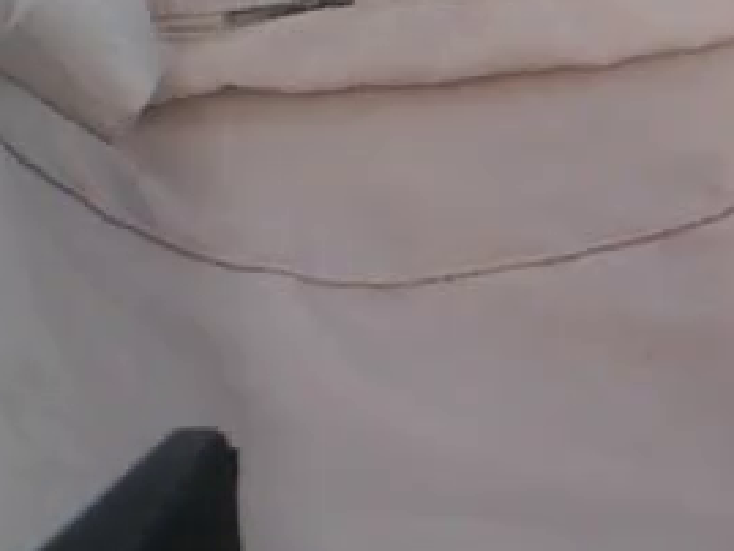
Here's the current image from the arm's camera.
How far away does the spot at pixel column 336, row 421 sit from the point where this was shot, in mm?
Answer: Around 307mm
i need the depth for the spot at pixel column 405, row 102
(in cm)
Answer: Around 37.7cm
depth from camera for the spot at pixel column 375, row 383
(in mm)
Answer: Around 312mm
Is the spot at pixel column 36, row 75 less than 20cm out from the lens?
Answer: Nope
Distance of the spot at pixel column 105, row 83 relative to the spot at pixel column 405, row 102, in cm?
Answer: Around 8.1cm
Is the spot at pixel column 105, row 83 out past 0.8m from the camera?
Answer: Nope
